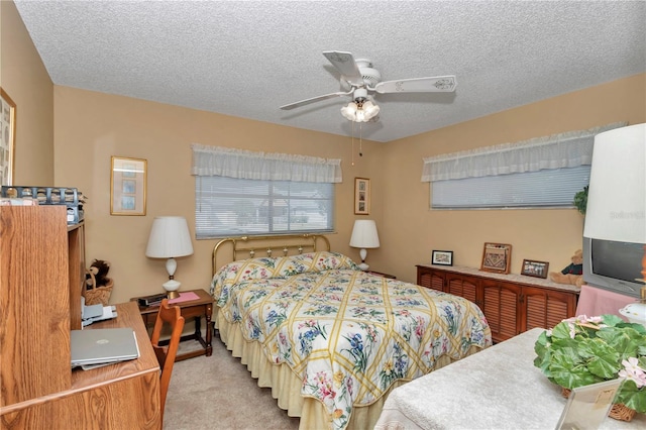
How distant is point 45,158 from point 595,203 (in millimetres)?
3450

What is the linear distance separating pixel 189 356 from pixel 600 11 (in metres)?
4.02

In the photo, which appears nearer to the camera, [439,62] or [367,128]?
[439,62]

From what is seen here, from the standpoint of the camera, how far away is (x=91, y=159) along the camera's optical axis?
9.68ft

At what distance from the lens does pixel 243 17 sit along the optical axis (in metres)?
1.83

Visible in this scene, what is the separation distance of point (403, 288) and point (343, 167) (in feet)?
7.38

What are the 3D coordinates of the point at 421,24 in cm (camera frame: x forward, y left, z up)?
(189, -60, 117)

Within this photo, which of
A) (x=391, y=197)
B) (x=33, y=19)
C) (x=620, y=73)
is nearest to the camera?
(x=33, y=19)

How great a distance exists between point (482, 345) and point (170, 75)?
342 cm

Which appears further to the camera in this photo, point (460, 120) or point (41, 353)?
point (460, 120)

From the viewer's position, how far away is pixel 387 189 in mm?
4949

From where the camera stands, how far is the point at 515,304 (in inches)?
120

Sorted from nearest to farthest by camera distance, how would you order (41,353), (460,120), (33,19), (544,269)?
(41,353), (33,19), (544,269), (460,120)

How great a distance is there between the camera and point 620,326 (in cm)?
100

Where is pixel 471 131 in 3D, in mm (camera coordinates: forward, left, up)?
(3777, -1827, 1022)

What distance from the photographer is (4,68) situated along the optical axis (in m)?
1.54

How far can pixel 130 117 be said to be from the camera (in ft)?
10.2

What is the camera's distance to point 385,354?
6.40 ft

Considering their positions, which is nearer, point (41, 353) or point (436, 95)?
point (41, 353)

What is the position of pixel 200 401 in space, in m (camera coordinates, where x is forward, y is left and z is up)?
(2.34, 0.93, -1.41)

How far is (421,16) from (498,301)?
2.76 meters

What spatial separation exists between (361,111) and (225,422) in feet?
7.79

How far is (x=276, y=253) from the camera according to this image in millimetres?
4055
